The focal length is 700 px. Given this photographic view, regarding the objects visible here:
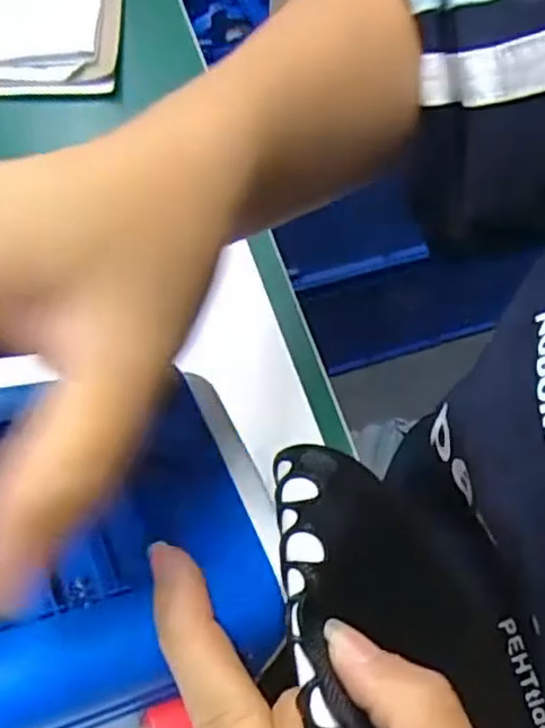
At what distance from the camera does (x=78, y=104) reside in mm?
473

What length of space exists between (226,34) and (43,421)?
869 millimetres

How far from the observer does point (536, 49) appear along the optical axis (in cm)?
23.5

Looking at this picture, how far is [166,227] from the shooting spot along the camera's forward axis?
0.498 ft

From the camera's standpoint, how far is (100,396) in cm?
13.2

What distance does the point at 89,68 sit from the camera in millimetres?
471

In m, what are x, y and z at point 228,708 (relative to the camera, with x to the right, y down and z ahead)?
(-0.010, 0.077, 0.149)

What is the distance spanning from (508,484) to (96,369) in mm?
159

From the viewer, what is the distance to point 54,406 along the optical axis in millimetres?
131

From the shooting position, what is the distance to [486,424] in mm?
256

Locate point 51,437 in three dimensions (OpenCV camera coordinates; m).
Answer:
(-0.040, 0.014, 0.130)

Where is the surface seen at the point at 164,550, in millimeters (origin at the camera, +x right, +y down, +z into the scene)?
(-27, 48, 175)

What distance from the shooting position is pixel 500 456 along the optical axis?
0.242m

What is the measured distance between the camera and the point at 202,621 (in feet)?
0.538
